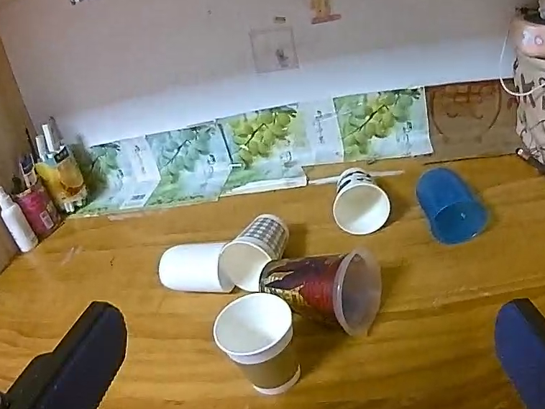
Prompt: In a horizontally flipped copy of this photo, which side would the tan paper cup at (x=252, y=327) be on compared with the blue plastic cup at (x=455, y=214), right or left? Answer in JSON.
Response: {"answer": "right"}

Prompt: Which side of the frame should the arm head for if it wants to avoid the blue plastic cup at (x=455, y=214): left or right? Answer in JSON.
Response: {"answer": "left"}

Prompt: Suppose the image is a map with north at the top. Is the blue plastic cup at (x=455, y=214) north of the tan paper cup at (x=252, y=327)? Answer in JSON.
Response: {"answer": "yes"}

Prompt: Scanning this photo from bottom to top, which do you reach first, the blue plastic cup at (x=455, y=214) or the tan paper cup at (x=252, y=327)? Answer in JSON.
Response: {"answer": "the tan paper cup"}

